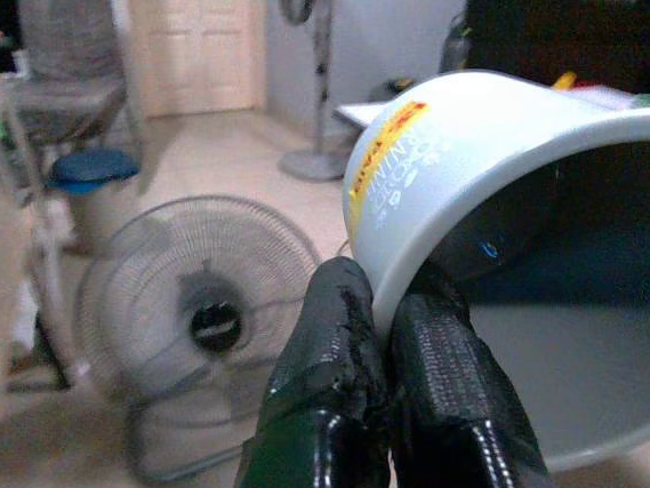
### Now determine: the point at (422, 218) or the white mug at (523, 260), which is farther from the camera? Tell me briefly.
The white mug at (523, 260).

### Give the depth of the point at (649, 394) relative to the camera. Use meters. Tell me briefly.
Looks like 0.087 metres.

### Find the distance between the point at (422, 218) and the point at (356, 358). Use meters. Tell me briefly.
Around 0.027 metres.

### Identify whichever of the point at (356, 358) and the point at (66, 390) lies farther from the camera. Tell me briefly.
The point at (66, 390) lies farther out.

